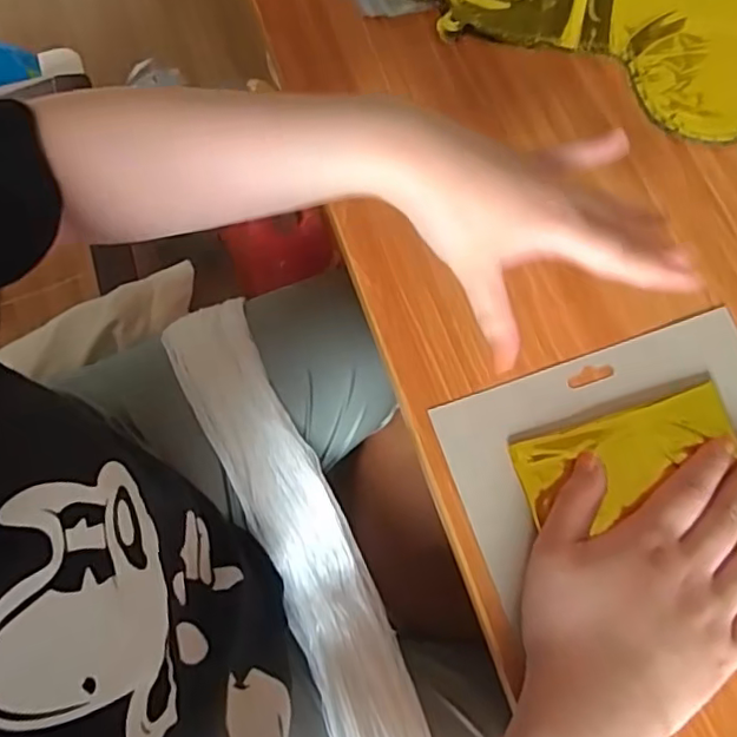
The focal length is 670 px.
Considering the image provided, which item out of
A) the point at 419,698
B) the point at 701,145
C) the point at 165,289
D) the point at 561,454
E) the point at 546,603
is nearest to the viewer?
the point at 546,603

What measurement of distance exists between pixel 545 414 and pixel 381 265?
0.422 ft

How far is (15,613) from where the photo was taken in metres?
0.25

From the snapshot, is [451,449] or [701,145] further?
[701,145]

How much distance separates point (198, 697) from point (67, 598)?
11.2cm

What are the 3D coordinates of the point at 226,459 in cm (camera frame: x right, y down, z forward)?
(-11.6, 7.2, 56.0)

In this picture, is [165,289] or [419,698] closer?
[419,698]

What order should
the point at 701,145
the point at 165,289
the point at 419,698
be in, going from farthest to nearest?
1. the point at 165,289
2. the point at 419,698
3. the point at 701,145

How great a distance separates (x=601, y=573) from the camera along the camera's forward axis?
12.68 inches

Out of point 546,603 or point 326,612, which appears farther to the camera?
point 326,612

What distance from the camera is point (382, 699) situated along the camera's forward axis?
53.3 cm

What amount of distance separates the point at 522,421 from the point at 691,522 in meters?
0.10

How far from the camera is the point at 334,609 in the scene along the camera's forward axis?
56.7cm

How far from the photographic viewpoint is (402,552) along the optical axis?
61.1 centimetres

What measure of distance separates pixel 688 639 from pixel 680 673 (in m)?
0.01

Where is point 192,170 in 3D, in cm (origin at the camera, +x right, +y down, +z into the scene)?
(-9.5, -10.9, 35.3)

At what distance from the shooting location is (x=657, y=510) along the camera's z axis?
0.34 m

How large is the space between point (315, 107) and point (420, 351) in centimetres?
14.9

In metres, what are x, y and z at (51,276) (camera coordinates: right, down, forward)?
(-0.351, -0.106, 0.734)

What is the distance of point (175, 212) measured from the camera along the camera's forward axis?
0.38 m

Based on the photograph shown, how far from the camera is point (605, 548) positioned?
1.096ft

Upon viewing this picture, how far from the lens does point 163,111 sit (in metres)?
0.35

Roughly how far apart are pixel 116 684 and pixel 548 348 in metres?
0.27
